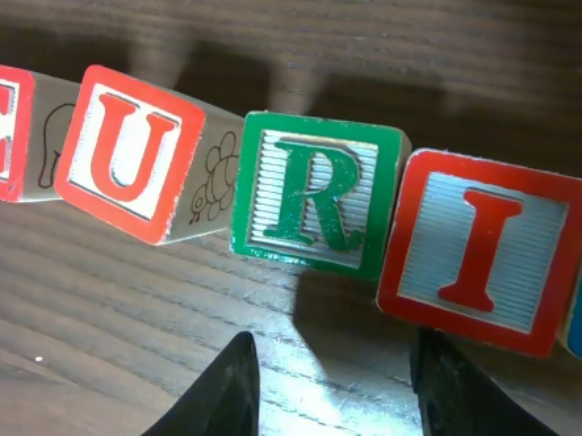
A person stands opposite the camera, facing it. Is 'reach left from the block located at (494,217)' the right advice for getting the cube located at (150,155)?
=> no
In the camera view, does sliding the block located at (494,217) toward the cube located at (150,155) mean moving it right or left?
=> left
